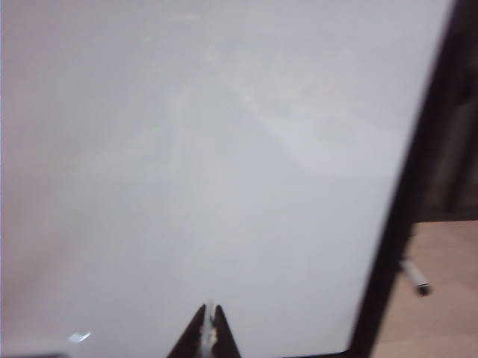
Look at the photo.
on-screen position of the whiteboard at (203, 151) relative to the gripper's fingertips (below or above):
Above
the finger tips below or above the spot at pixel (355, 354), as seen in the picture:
Above
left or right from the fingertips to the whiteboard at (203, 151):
Left
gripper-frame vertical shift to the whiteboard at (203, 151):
9.1 cm down
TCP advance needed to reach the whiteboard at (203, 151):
27.7 cm
